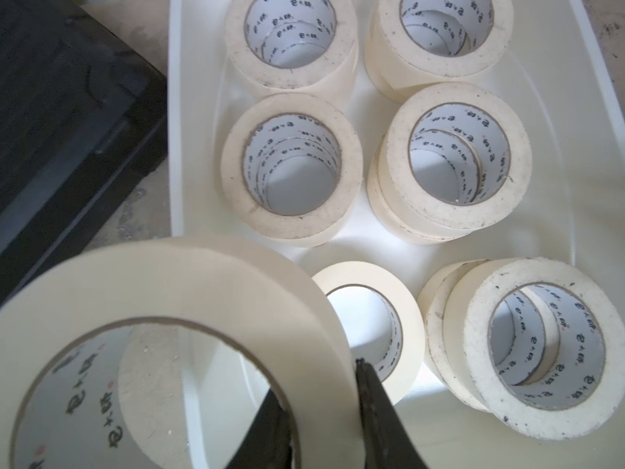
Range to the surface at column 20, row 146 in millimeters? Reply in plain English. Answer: 232 millimetres or so.
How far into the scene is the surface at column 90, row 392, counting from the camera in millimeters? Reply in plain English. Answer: The depth is 103 millimetres.
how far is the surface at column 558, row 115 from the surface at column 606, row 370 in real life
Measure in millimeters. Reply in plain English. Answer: Roughly 190 millimetres in a straight line.
